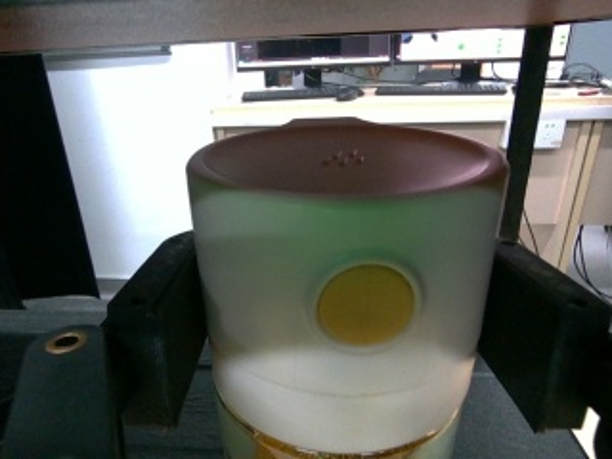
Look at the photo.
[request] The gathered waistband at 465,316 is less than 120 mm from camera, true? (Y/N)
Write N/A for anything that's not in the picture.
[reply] N/A
[request] From the camera, how far is the white cup at 349,295? A rough figure will do. Write N/A for anything that's not in the picture.
[reply] 66 mm
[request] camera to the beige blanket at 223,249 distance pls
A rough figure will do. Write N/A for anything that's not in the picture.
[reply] N/A
[request] I want the one farther from the camera, the surface at 285,92 or the surface at 56,266.
[reply] the surface at 285,92
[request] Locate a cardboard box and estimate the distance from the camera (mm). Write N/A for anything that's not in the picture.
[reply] N/A
